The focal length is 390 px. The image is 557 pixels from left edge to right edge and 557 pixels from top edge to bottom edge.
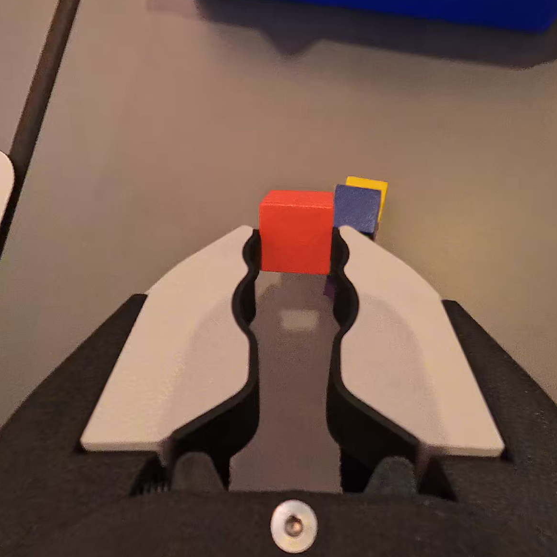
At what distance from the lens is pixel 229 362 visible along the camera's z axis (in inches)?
3.10

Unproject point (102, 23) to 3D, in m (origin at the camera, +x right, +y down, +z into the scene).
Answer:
(-0.147, -0.215, 0.320)

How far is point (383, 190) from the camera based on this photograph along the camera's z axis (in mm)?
228

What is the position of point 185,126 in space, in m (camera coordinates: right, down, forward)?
(-0.071, -0.118, 0.294)

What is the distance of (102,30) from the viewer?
31.9 cm

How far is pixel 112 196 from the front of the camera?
0.31 m

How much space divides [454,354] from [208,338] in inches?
2.02

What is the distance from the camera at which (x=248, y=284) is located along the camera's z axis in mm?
100

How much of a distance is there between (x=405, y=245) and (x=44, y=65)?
337 millimetres

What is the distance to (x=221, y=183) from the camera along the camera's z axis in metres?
0.28

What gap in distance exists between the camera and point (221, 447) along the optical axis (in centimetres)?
7.4

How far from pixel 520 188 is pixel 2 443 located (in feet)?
0.89

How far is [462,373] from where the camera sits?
0.07 meters

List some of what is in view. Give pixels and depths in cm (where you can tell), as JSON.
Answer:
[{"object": "smooth grey desk", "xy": [486, 293], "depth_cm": 23.4}, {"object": "dark blue cube", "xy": [356, 214], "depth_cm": 20.8}, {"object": "yellow cube", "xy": [375, 185]}, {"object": "red matte cube", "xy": [296, 233], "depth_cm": 13.2}]
